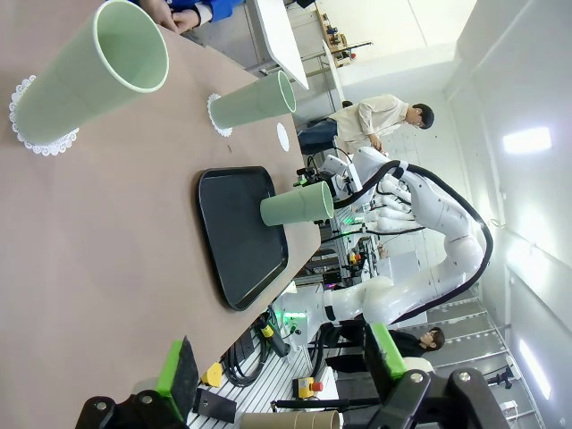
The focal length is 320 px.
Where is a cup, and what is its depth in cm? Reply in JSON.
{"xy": [96, 80], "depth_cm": 18.7}
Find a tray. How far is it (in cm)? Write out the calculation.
Position in the image: (247, 249)
Endpoints: (229, 168), (258, 294)
Apparent span = sqrt((258 - 229)^2 + (294 - 168)^2) = 129 px
True span ≈ 26.2 cm
Depth = focal length * true span / apparent span = 320 * 26.2 / 129 = 65.0 cm
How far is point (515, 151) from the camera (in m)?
2.521
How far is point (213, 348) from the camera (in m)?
0.481
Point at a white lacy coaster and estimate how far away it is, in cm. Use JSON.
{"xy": [58, 147], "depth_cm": 28.2}
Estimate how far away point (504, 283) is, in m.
3.168
